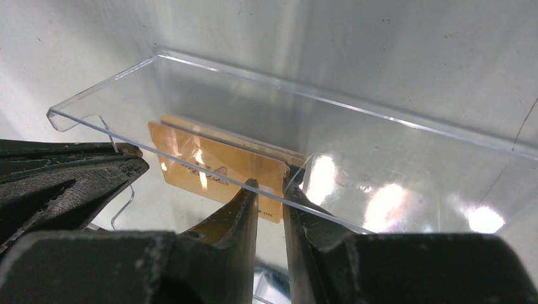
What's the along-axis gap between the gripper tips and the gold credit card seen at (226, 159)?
0.009 m

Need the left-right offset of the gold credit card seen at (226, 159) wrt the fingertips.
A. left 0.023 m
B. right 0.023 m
A

